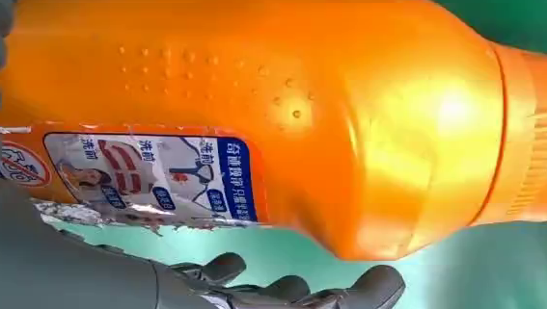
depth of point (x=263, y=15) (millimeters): 144
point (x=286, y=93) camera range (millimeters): 141
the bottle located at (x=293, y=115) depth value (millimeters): 143
